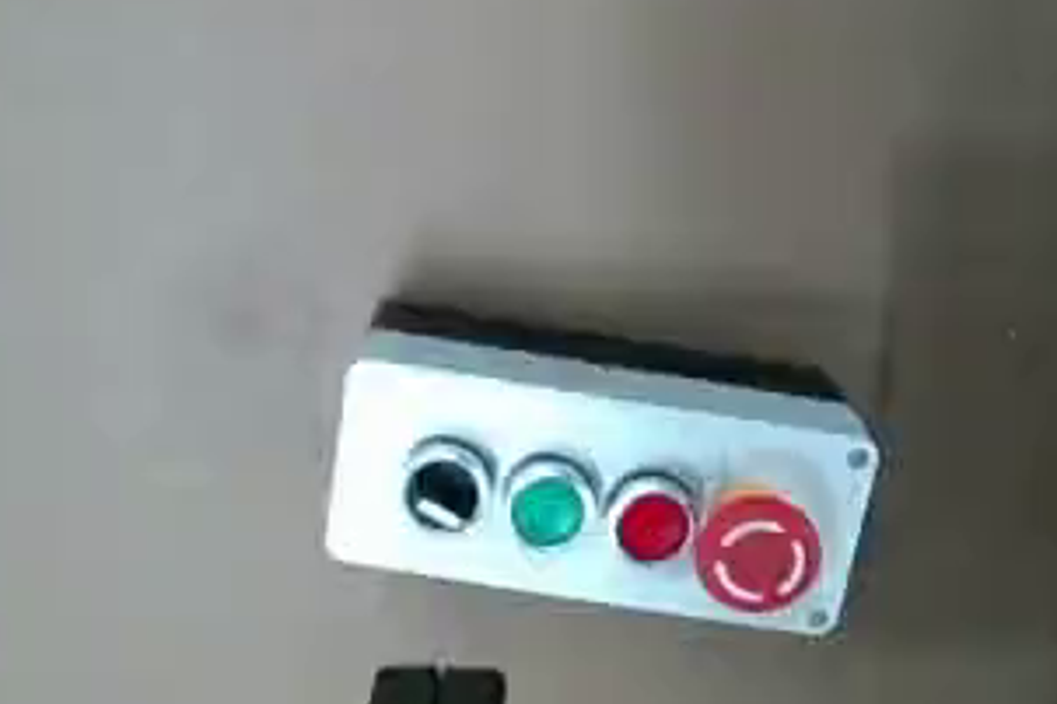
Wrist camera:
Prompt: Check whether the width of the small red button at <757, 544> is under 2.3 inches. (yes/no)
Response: yes

